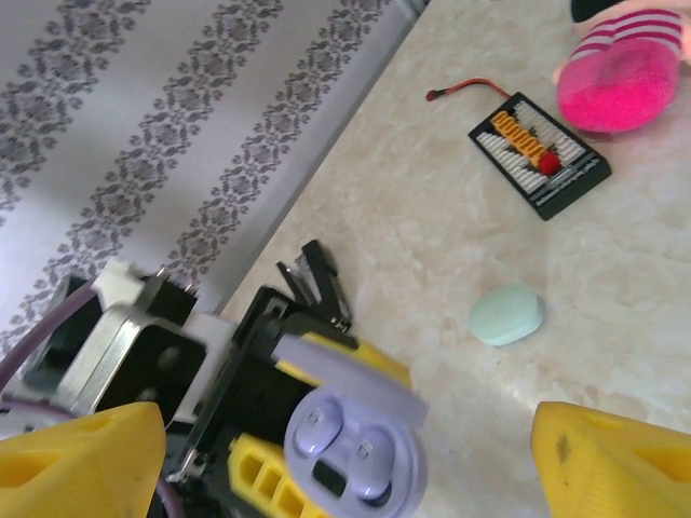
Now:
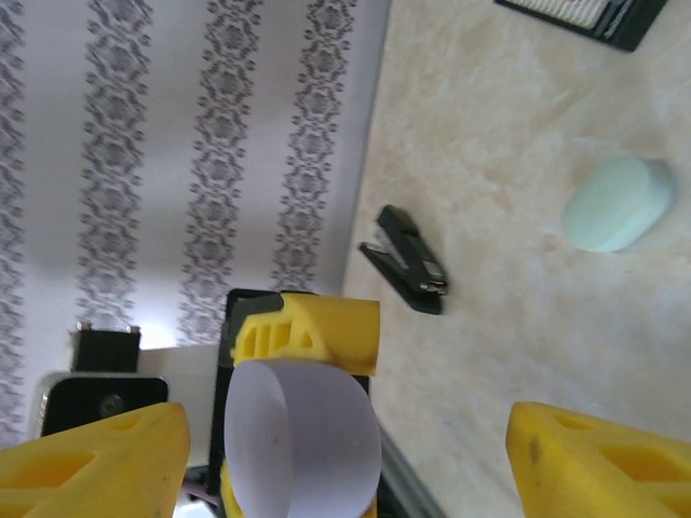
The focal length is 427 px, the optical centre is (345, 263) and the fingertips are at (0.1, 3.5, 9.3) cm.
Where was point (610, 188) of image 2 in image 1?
[510, 303]
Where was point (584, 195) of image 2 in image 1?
[491, 300]
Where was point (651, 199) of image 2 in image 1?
[533, 321]
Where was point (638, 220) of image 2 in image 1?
[519, 331]
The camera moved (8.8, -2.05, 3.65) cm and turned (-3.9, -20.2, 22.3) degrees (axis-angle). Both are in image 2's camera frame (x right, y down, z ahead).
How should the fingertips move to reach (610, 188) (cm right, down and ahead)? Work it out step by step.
Match in image 1: (510, 303)
Lens distortion: small
Without the rotation = (510, 303) rotated by (3.9, 20.2, -22.3) degrees = (714, 165)
Parallax in x = 714 - 610 = 104 px
Pixels from centre = 714 - 345 = 369 px
Depth = (focal length * move right - pixels from centre * move ahead) / parallax = (427 * 8.8 - 369 * 3.65) / 104 = (3757.6 - 1346.85) / 104 = 2410.75 / 104 = 23.2 cm
Right of the camera ~ 14.6 cm
Down from the camera ~ -4.2 cm
From the fingertips = (right, down, depth) - fingertips = (14.6, -4.2, 23.2) - (0.1, 3.5, 9.3) = (14.5, -7.7, 13.9) cm
Between the fingers? no
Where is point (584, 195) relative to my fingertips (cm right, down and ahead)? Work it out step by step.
Match in image 1: (491, 300)
Lens distortion: small
Without the rotation = (491, 300) rotated by (3.9, 20.2, -22.3) degrees = (686, 172)
Parallax in x = 686 - 584 = 102 px
Pixels from centre = 686 - 345 = 341 px
Depth = (focal length * move right - pixels from centre * move ahead) / parallax = (427 * 8.8 - 341 * 3.65) / 102 = (3757.6 - 1244.65) / 102 = 2512.95 / 102 = 24.6 cm
Right of the camera ~ 13.9 cm
Down from the camera ~ -4.0 cm
From the fingertips = (right, down, depth) - fingertips = (13.9, -4.0, 24.6) - (0.1, 3.5, 9.3) = (13.8, -7.5, 15.3) cm
Between the fingers? no
